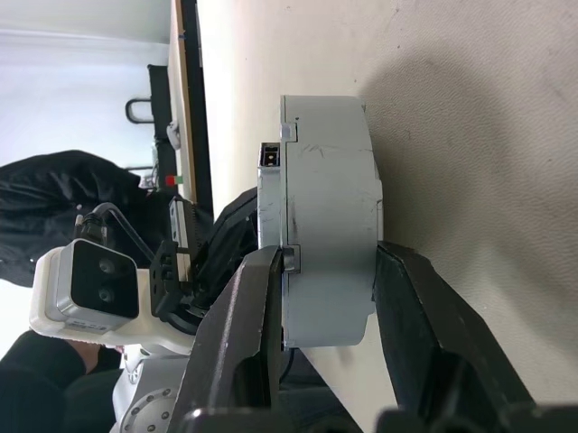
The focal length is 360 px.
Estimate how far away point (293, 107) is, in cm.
11.5
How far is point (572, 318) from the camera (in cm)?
8.7
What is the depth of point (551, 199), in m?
0.09
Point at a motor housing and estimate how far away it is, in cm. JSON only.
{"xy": [330, 226], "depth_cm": 9.5}
